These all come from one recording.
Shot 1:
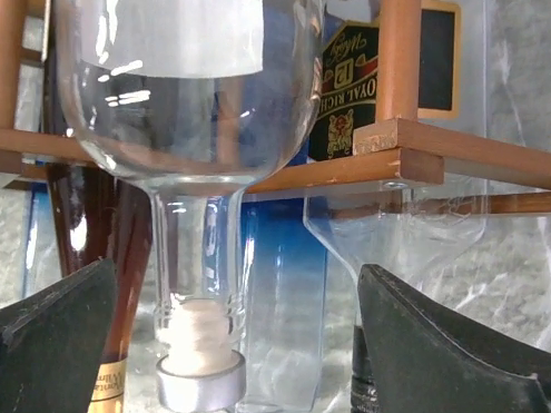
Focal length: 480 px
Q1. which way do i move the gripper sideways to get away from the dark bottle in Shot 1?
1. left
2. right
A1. 2

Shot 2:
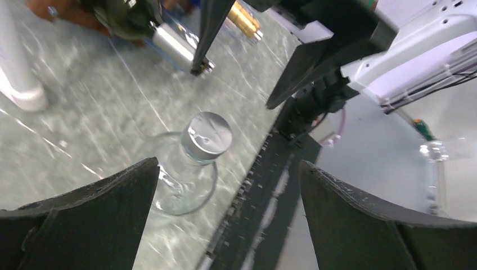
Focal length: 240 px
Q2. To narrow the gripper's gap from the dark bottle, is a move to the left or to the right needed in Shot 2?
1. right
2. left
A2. 2

